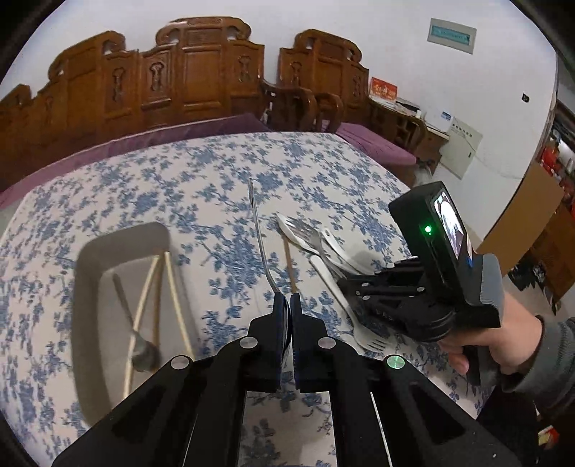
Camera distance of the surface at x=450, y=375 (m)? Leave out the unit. 0.186
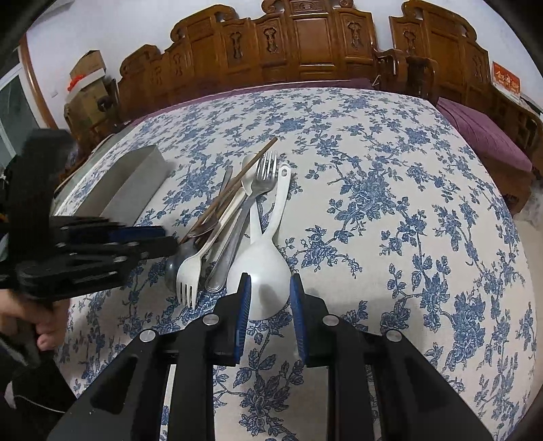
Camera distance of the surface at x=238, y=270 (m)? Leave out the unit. 0.164
